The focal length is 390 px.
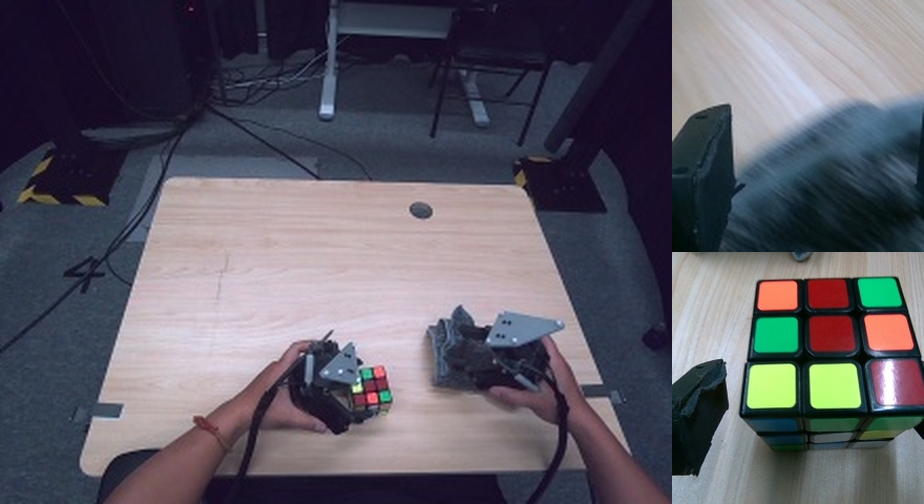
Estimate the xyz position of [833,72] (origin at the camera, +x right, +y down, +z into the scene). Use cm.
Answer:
(2.0, -3.0, 21.9)

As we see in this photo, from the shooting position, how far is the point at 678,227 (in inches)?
2.73

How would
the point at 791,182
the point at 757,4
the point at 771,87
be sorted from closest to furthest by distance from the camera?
1. the point at 791,182
2. the point at 771,87
3. the point at 757,4

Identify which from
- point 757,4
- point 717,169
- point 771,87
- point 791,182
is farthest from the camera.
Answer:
point 757,4

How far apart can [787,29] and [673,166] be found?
17.2 cm

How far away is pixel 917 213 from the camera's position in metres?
0.123

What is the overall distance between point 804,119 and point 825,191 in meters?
0.080

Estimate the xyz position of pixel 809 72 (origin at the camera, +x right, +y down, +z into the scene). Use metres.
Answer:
(0.006, -0.030, 0.217)

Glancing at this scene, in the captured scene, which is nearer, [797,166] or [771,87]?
[797,166]

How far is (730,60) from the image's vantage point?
212 millimetres

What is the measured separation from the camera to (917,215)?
0.404 ft

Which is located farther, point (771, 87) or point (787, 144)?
point (771, 87)

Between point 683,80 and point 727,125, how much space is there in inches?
4.64

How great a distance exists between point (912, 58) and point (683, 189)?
196 millimetres

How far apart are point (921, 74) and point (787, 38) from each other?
8.1 cm

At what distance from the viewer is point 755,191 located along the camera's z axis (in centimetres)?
13.3

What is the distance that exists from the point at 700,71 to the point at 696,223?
14.8 centimetres

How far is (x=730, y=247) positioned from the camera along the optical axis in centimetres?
13.3

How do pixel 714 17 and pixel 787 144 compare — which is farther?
pixel 714 17

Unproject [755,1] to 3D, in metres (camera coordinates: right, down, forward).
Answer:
(-0.026, -0.078, 0.238)

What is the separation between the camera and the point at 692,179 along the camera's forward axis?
0.224 ft

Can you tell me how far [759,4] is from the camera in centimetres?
23.7

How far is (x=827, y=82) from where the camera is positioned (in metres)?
0.216
